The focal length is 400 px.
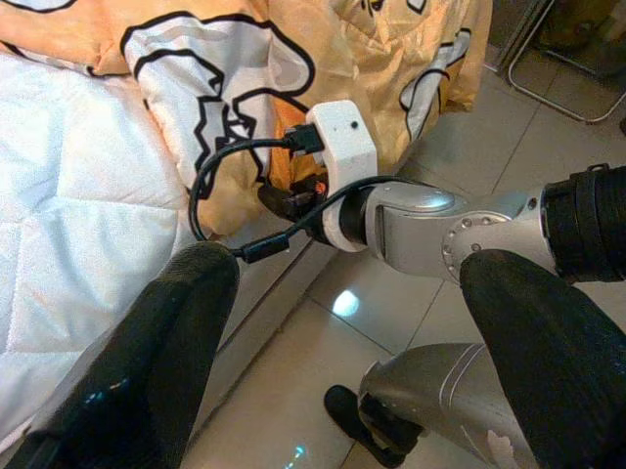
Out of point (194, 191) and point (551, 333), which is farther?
point (194, 191)

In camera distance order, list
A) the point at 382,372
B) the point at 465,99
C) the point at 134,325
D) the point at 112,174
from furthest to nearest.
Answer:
the point at 465,99 > the point at 382,372 > the point at 112,174 > the point at 134,325

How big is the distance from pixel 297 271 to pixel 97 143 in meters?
0.367

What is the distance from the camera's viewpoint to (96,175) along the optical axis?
0.300 m

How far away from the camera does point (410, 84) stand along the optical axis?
56.1 cm

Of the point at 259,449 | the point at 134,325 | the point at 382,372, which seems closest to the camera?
the point at 134,325

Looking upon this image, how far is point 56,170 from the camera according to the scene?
0.293m

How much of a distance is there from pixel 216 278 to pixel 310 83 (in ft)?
0.978

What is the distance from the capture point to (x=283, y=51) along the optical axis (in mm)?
342

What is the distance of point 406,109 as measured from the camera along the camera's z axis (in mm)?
570

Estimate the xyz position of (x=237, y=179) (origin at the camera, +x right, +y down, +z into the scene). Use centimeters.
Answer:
(-6.7, -4.8, 33.8)

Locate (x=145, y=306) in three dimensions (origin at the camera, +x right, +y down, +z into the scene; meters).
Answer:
(-0.029, 0.012, 0.069)

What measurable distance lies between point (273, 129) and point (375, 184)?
12.6 cm

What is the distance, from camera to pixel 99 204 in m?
0.296

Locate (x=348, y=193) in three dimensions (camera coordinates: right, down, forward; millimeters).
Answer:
(24, -32, 302)

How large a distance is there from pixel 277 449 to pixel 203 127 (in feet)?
2.124

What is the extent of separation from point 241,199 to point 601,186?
25.1cm

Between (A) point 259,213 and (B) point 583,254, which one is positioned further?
(A) point 259,213

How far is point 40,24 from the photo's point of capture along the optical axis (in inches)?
13.10

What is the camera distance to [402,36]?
1.693 ft

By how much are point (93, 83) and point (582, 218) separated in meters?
0.356

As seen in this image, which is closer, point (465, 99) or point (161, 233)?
point (161, 233)

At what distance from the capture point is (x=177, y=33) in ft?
1.033
